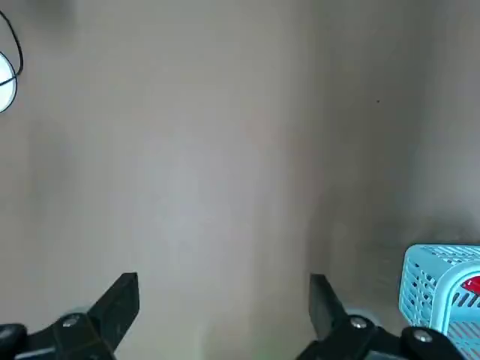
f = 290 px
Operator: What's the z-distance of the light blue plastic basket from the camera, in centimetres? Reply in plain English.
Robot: 51.1 cm or so.
